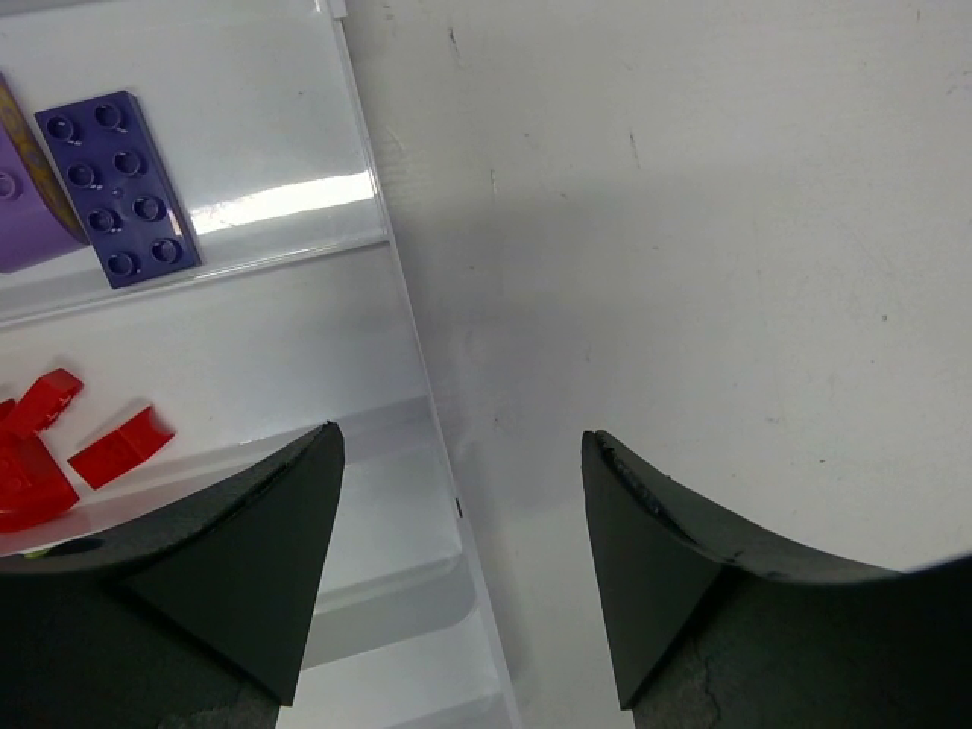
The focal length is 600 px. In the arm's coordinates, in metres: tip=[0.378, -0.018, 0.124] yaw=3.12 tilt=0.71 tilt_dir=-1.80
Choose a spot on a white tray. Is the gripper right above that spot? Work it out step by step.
White tray: pixel (398, 319)
Where the gripper would land: (427, 362)
Offset right in the image ≈ -0.011 m
Offset up in the image ≈ 0.019 m
Image right, in the arm's axes = (cos(yaw), sin(yaw)) = (cos(3.12), sin(3.12)) = (-1.000, 0.022)
Image up, in the arm's axes = (-sin(yaw), cos(yaw)) = (-0.022, -1.000)
Move = offset right × image right + offset up × image up = -0.011 × (-1.000, 0.022) + 0.019 × (-0.022, -1.000) = (0.011, -0.019) m
New position = tip + move = (0.378, -0.018) + (0.011, -0.019) = (0.389, -0.037) m
Distance to move = √(0.011² + (-0.019)²) = 0.022 m
Lined up (within 0.02 m)? 0.022 ≥ 0.02, so no
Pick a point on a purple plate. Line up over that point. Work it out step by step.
Purple plate: pixel (119, 187)
Where the gripper would land: (427, 362)
Offset right in the image ≈ -0.111 m
Offset up in the image ≈ 0.069 m
Image right, in the arm's axes = (cos(yaw), sin(yaw)) = (cos(3.12), sin(3.12)) = (-1.000, 0.022)
Image up, in the arm's axes = (-sin(yaw), cos(yaw)) = (-0.022, -1.000)
Move = offset right × image right + offset up × image up = -0.111 × (-1.000, 0.022) + 0.069 × (-0.022, -1.000) = (0.109, -0.071) m
New position = tip + move = (0.378, -0.018) + (0.109, -0.071) = (0.487, -0.089) m
Distance to move = √(0.109² + (-0.071)²) = 0.130 m
Lined up before moving (within 0.02 m)? 0.130 ≥ 0.02, so no
